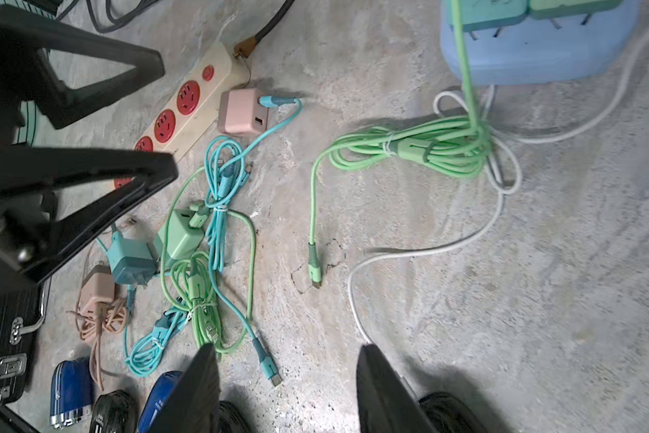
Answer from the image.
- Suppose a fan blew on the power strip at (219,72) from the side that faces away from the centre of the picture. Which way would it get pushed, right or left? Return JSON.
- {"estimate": "right"}
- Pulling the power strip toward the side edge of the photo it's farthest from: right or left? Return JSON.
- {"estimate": "right"}
